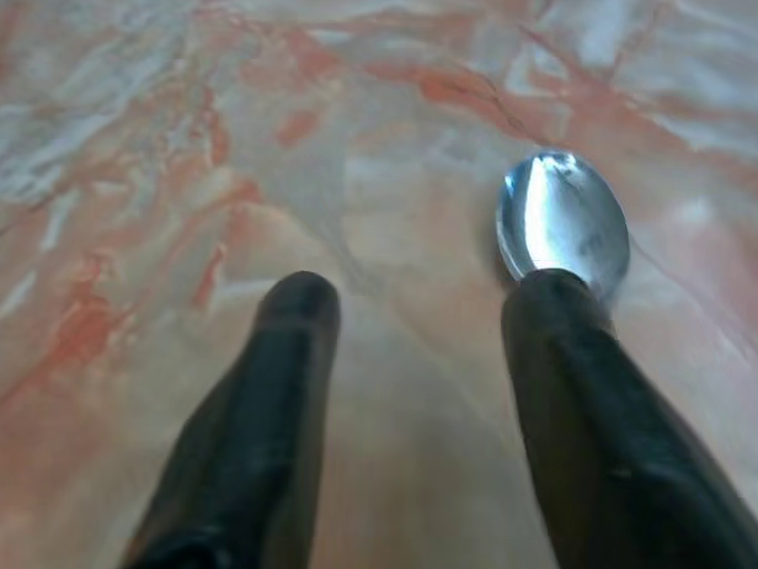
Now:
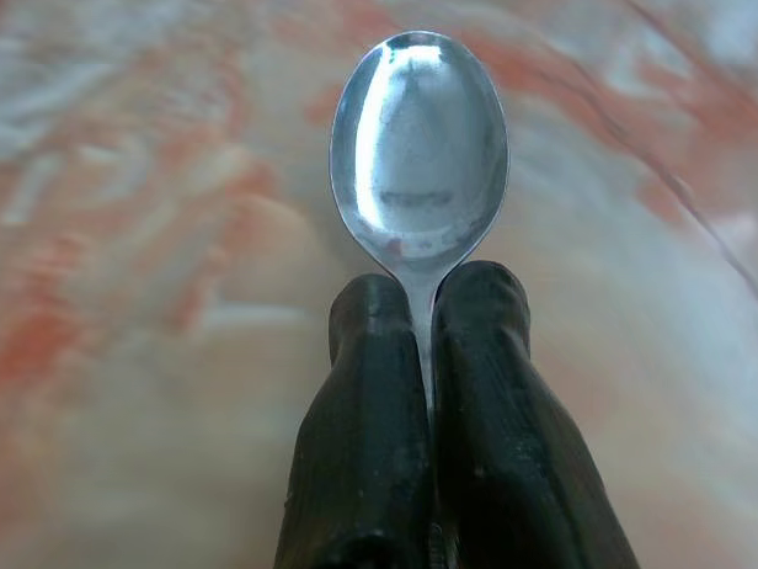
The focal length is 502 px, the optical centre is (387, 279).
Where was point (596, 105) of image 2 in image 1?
[499, 106]
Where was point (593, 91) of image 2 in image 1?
[497, 96]
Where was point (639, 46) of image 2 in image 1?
[529, 59]
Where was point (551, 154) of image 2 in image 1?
[468, 145]
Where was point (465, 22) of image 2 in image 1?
[396, 54]
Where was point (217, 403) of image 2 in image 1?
[237, 350]
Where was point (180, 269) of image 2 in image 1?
[193, 262]
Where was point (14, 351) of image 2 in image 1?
[69, 339]
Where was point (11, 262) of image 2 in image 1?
[53, 277]
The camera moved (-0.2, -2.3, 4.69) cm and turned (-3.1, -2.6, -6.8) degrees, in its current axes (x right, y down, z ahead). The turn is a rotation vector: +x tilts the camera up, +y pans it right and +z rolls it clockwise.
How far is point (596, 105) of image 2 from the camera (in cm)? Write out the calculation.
Match in image 1: (499, 106)
Lens distortion: small
With the camera's turn undone = (499, 106) rotated by (3.1, 2.6, 6.8) degrees = (548, 89)
Shift in x = 548 - 596 = -48 px
Pixels from centre = 548 - 387 = 161 px
Depth = (focal length * move right - pixels from centre * move ahead) / shift = (502 * (-0.2) - 161 * 4.69) / (-48) = (-100.4 - 755.09) / (-48) = -855.49 / (-48) = 17.8 cm
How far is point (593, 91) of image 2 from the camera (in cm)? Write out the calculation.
Match in image 1: (497, 96)
Lens distortion: small
With the camera's turn undone = (497, 96) rotated by (3.1, 2.6, 6.8) degrees = (547, 78)
Shift in x = 547 - 593 = -46 px
Pixels from centre = 547 - 387 = 160 px
Depth = (focal length * move right - pixels from centre * move ahead) / shift = (502 * (-0.2) - 160 * 4.69) / (-46) = (-100.4 - 750.4) / (-46) = -850.8 / (-46) = 18.5 cm
